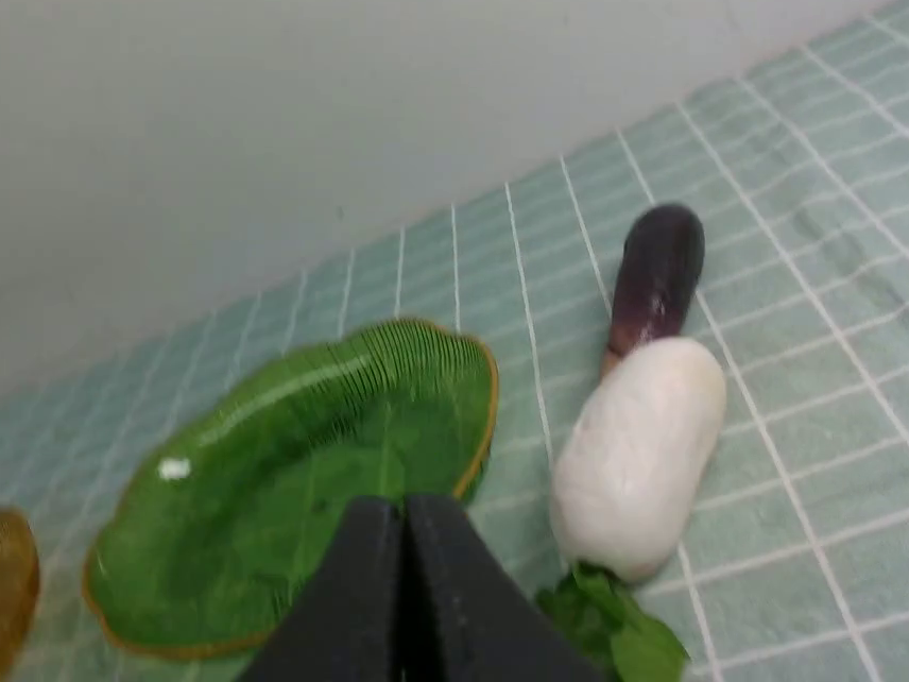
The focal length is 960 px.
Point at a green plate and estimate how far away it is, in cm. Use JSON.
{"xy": [361, 418], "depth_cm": 58.8}
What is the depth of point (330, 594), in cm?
9.0
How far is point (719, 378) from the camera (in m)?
0.428
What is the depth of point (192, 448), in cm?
60.0
